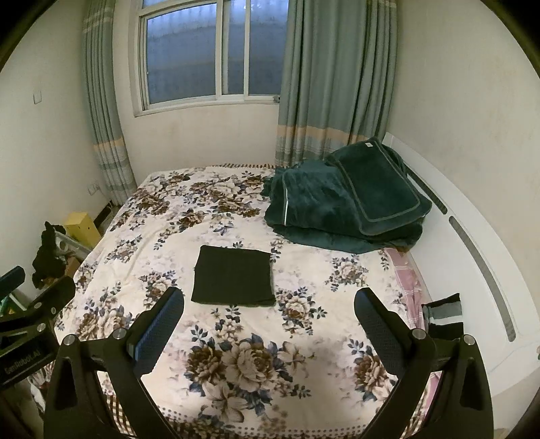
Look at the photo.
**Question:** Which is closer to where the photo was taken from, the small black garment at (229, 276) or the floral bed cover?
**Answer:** floral bed cover

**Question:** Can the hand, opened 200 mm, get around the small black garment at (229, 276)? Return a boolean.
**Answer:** False

